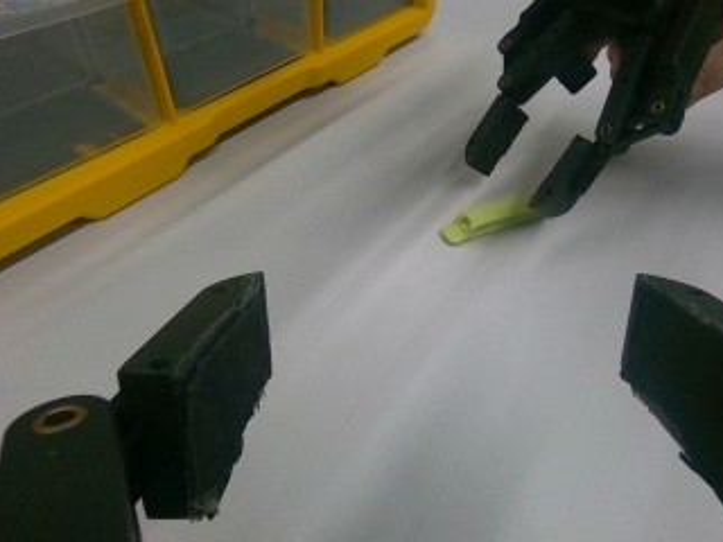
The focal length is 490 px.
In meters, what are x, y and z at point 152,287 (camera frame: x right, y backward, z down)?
(-0.097, -0.239, 0.008)

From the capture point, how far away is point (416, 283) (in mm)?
245

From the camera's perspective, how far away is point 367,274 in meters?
0.247

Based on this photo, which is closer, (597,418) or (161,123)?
(597,418)

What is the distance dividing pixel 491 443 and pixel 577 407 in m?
0.043

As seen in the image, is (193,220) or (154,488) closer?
(154,488)

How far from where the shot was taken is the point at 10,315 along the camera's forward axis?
22.8 cm

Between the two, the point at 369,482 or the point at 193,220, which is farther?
the point at 193,220

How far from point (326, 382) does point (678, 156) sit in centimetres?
29.5

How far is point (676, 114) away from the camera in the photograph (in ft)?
0.651

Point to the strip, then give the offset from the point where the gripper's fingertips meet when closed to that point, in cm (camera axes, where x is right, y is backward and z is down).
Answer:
(491,215), offset (5.2, -15.4, -3.8)

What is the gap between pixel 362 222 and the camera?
272mm

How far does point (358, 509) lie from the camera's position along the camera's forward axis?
175 millimetres

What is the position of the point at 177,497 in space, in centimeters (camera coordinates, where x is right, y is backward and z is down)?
(-2.5, -6.9, 3.1)

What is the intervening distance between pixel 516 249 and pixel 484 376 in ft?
0.271

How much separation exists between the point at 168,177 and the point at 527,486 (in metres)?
0.242

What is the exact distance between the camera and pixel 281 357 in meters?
0.215

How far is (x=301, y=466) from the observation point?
18.5cm
